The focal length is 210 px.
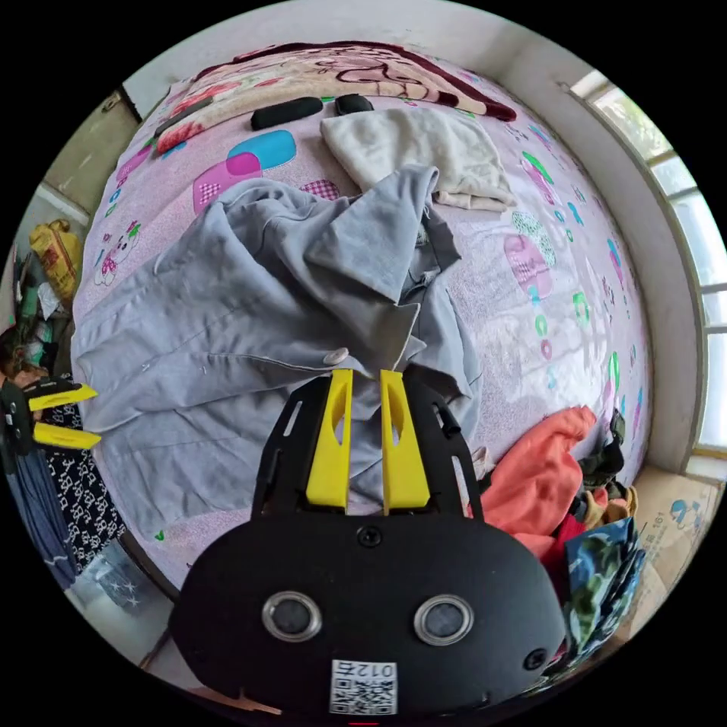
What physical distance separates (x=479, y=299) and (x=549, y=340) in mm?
195

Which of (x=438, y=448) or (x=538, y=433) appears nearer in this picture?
(x=438, y=448)

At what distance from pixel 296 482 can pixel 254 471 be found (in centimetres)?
23.4

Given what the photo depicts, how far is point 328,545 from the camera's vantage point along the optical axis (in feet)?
0.133

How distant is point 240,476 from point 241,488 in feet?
0.068

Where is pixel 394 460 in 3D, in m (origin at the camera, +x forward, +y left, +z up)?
(0.068, -0.011, -0.033)

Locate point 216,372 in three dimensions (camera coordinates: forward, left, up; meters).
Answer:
(0.224, 0.179, -0.010)

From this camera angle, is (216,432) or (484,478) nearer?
(216,432)

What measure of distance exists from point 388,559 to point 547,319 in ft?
1.593

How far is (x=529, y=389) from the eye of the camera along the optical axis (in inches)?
12.41

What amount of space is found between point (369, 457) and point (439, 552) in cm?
19.8

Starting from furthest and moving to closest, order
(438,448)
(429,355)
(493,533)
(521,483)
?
1. (521,483)
2. (429,355)
3. (438,448)
4. (493,533)

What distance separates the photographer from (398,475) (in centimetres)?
6.4

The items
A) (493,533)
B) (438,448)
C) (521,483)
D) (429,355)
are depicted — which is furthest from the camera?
(521,483)

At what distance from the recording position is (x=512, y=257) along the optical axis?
0.318m

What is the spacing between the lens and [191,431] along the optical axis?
21.9 centimetres

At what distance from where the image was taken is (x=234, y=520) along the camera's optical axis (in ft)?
0.753

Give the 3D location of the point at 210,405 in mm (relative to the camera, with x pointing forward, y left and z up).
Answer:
(224, 192, -51)

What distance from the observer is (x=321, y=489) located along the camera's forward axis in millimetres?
59

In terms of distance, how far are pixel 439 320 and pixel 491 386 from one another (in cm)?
17.3

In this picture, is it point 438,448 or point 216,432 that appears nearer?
point 438,448

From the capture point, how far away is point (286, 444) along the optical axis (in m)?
0.072

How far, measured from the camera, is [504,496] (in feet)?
0.820
